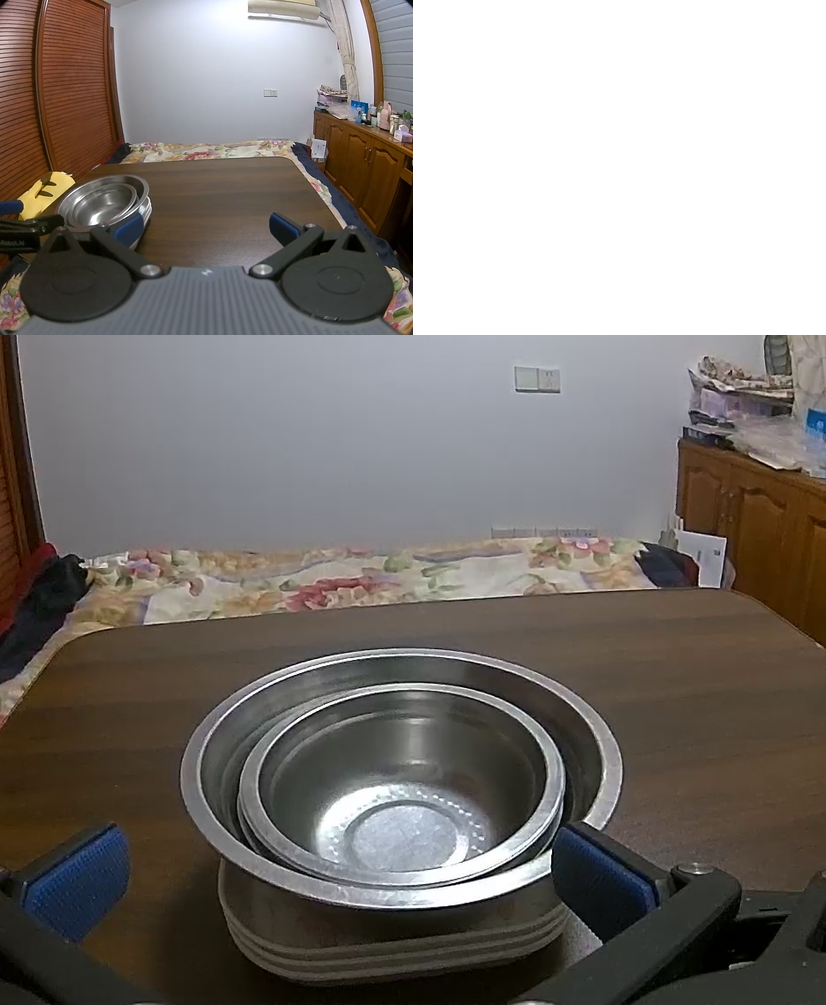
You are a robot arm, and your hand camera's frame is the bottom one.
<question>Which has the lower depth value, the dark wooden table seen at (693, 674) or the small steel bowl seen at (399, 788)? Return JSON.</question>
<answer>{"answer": "small steel bowl"}</answer>
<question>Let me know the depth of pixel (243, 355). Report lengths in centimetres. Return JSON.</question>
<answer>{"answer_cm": 203.4}</answer>
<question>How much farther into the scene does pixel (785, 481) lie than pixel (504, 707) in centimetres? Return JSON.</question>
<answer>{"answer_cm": 139.9}</answer>
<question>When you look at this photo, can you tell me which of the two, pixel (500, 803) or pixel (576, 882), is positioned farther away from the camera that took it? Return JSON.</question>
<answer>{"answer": "pixel (500, 803)"}</answer>
